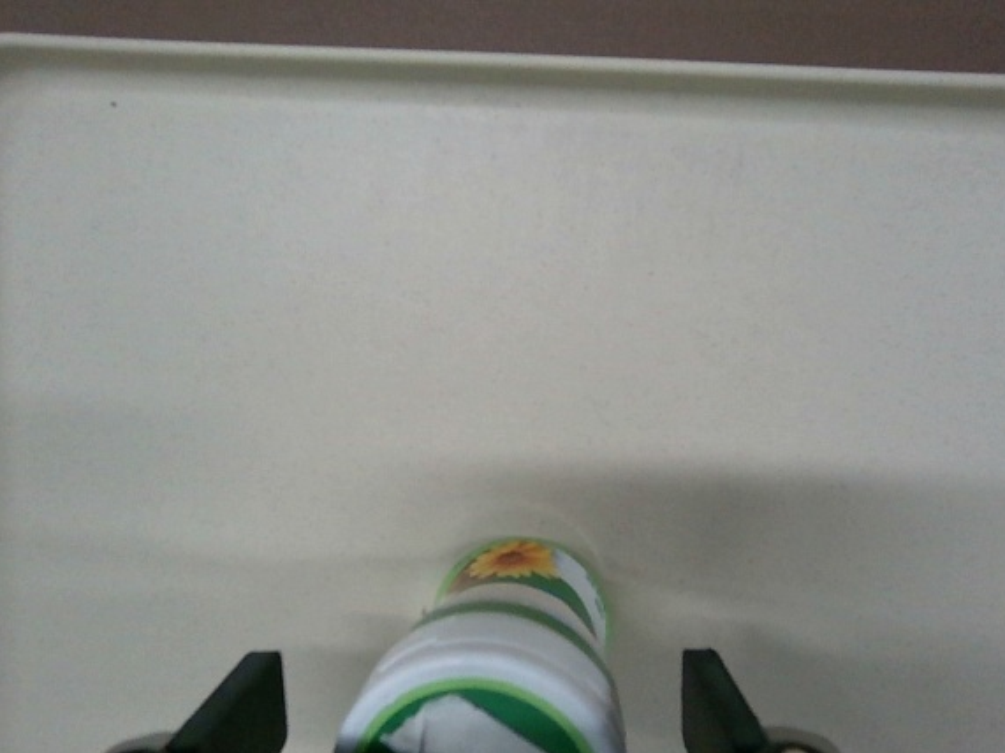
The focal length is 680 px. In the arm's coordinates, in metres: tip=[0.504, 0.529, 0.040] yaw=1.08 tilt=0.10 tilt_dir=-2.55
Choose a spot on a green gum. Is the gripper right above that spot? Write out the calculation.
Green gum: pixel (507, 704)
Where the gripper would land: (486, 656)
Offset right in the picture ≈ 0.010 m
Offset up in the picture ≈ 0.007 m, after correcting for the viewing angle (in raw pixels, the point is below the landing spot)
Picture right, in the arm's axes = (cos(yaw), sin(yaw)) = (cos(1.08), sin(1.08)) = (0.471, 0.882)
Picture up, in the arm's axes = (-sin(yaw), cos(yaw)) = (-0.882, 0.471)
Move = offset right * picture right + offset up * picture up = 0.010 * (0.471, 0.882) + 0.007 * (-0.882, 0.471) = (-0.001, 0.012) m
Target = tip + move = (0.504, 0.529) + (-0.001, 0.012) = (0.503, 0.541) m
Length of the move = sqrt((-0.001)^2 + 0.012^2) = 0.012 m
Lined up (within 0.02 m)? 0.012 < 0.02, so yes
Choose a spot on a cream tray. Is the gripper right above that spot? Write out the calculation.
Cream tray: pixel (222, 264)
Where the gripper would land: (486, 656)
Offset right in the picture ≈ -0.083 m
Offset up in the picture ≈ 0.098 m
Picture right, in the arm's axes = (cos(yaw), sin(yaw)) = (cos(1.08), sin(1.08)) = (0.471, 0.882)
Picture up, in the arm's axes = (-sin(yaw), cos(yaw)) = (-0.882, 0.471)
Move = offset right * picture right + offset up * picture up = -0.083 * (0.471, 0.882) + 0.098 * (-0.882, 0.471) = (-0.126, -0.027) m
Target = tip + move = (0.504, 0.529) + (-0.126, -0.027) = (0.378, 0.502) m
Length of the move = sqrt((-0.126)^2 + (-0.027)^2) = 0.129 m
Lined up (within 0.02 m)? 0.129 >= 0.02, so no
